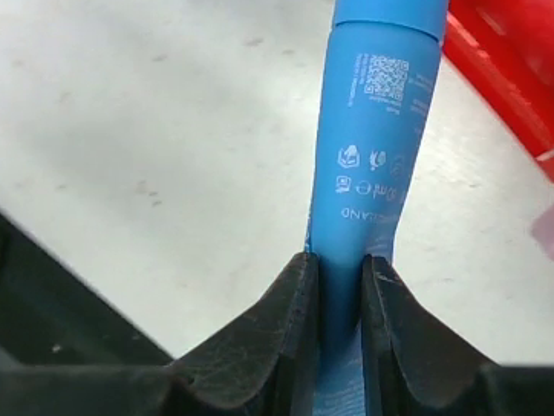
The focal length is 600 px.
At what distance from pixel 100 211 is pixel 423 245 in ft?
0.898

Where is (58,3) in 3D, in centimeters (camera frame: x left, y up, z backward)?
(16.4, 15.5, -47.2)

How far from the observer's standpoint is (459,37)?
0.945 ft

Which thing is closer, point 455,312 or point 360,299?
point 360,299

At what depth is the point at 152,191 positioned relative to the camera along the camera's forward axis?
478 millimetres

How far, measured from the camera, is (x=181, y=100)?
1.439 feet

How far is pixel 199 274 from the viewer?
0.477 metres

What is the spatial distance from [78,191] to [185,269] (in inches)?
4.60

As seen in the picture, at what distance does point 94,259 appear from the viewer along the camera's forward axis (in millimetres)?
533

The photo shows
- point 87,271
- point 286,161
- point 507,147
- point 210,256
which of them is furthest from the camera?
point 87,271

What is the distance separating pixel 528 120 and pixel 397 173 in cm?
17.5

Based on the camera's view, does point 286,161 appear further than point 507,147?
Yes

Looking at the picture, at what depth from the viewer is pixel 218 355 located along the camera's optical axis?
0.277 feet

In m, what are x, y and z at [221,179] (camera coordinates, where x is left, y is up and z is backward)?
(0.039, 0.021, -0.441)

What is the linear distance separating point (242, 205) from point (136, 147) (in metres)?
0.099

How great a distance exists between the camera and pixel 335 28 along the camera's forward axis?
0.149 metres

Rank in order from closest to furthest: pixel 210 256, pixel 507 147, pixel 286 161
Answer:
pixel 507 147 < pixel 286 161 < pixel 210 256

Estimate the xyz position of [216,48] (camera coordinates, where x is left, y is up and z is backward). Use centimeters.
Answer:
(4.0, 10.8, -41.2)

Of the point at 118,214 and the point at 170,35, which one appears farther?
the point at 118,214

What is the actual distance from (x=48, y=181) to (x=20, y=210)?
0.052m

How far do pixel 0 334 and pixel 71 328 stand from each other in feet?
0.345

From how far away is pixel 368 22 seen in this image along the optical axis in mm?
141

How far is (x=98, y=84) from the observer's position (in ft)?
1.556
